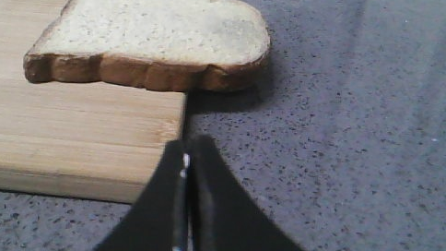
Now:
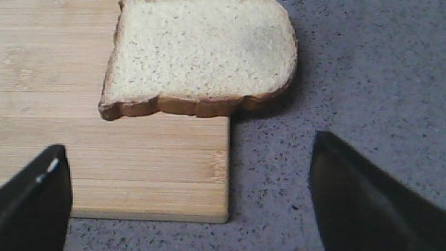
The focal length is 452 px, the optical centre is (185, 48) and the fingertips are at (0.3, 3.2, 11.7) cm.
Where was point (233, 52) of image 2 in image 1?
[198, 32]
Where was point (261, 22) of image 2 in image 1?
[231, 16]
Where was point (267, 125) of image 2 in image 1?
[231, 118]
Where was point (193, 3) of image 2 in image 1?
out of view
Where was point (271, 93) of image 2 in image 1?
[239, 65]
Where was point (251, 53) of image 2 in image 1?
[218, 35]
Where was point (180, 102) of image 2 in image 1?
[128, 64]
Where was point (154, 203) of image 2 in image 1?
[71, 161]
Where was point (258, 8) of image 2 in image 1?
[228, 7]
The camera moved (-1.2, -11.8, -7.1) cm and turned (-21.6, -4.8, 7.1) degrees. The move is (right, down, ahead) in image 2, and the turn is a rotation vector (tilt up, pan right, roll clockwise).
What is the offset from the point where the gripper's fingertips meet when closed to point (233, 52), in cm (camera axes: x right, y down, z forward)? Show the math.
Match in image 1: (198, 32)
Lens distortion: small
Without the rotation = (198, 32) rotated by (21.6, 4.8, -7.1) degrees = (226, -154)
Parallax in y = -154 - 52 = -206 px
Pixels from centre = -154 - 48 = -202 px
Depth = (focal length * move down - pixels from centre * move ahead) / parallax = (452 * (-11.8) - (-202) * (-7.1)) / (-206) = (-5333.6 - 1434.2) / (-206) = -6767.8 / (-206) = 32.9 cm
Right of the camera = (x - centre x) * depth / focal length = (233 - 185) * 32.9 / 452 = 3.5 cm
Down from the camera = (y - centre y) * depth / focal length = (52 - 48) * 32.9 / 452 = 0.3 cm
From the fingertips = (right, down, depth) - fingertips = (3.5, 0.3, 32.9) - (0.3, 3.2, 11.7) = (3.2, -2.9, 21.2) cm
Between the fingers? no
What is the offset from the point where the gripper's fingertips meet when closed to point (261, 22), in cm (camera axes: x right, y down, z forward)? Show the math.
Match in image 1: (231, 16)
Lens distortion: small
Without the rotation = (231, 16) rotated by (21.6, 4.8, -7.1) degrees = (261, -179)
Parallax in y = -179 - 22 = -201 px
Pixels from centre = -179 - 48 = -227 px
Depth = (focal length * move down - pixels from centre * move ahead) / parallax = (452 * (-11.8) - (-227) * (-7.1)) / (-201) = (-5333.6 - 1611.7) / (-201) = -6945.3 / (-201) = 34.6 cm
Right of the camera = (x - centre x) * depth / focal length = (261 - 185) * 34.6 / 452 = 5.8 cm
Down from the camera = (y - centre y) * depth / focal length = (22 - 48) * 34.6 / 452 = -2.0 cm
From the fingertips = (right, down, depth) - fingertips = (5.8, -2.0, 34.6) - (0.3, 3.2, 11.7) = (5.5, -5.2, 22.9) cm
Between the fingers? no
